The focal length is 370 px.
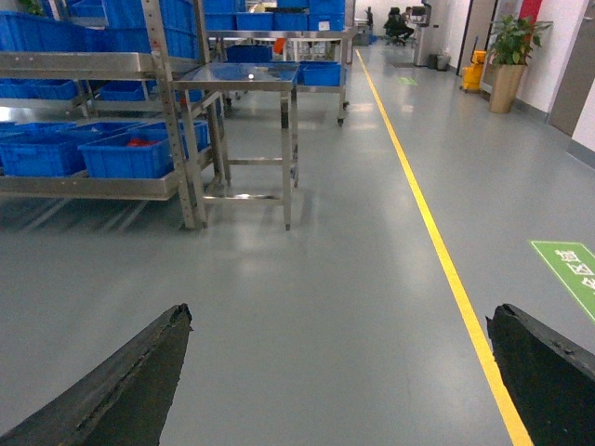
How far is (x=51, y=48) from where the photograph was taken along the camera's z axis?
1.694 meters

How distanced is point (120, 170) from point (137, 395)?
75.10 inches

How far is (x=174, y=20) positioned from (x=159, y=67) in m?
0.482

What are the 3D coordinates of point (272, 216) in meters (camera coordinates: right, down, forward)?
(-0.184, -0.082, 2.182)

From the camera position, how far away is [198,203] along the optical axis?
78.68 inches

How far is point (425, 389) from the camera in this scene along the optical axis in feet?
3.937

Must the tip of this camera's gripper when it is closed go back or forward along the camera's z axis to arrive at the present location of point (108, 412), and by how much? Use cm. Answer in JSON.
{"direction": "back", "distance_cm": 3.7}

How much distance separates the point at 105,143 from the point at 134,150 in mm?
334

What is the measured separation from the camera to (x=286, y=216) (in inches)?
79.18

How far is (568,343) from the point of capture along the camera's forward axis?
0.276ft

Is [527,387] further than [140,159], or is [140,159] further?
[140,159]

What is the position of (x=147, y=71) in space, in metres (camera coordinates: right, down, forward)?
(-0.655, -0.669, 1.551)

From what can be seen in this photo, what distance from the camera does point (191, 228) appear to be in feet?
6.711

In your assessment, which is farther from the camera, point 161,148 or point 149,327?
point 161,148

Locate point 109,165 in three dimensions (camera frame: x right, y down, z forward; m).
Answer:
(-0.918, -0.308, 1.753)

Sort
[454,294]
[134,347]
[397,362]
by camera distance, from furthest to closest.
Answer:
1. [454,294]
2. [397,362]
3. [134,347]

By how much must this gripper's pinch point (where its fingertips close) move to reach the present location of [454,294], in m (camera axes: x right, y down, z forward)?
(0.630, 0.247, 1.495)

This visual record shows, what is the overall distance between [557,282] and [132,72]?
2.022 meters

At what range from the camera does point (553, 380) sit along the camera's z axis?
0.260 feet

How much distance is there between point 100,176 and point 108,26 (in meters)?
0.753

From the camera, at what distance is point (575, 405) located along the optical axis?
0.074m

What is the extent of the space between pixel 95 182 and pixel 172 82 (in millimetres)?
605

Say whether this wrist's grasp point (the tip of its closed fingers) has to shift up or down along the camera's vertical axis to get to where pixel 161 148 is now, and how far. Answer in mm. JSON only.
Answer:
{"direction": "up", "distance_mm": 427}

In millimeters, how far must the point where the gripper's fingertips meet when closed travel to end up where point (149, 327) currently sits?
47

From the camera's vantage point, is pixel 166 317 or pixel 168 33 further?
pixel 168 33

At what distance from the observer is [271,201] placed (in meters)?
1.972

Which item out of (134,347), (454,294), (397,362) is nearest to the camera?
(134,347)
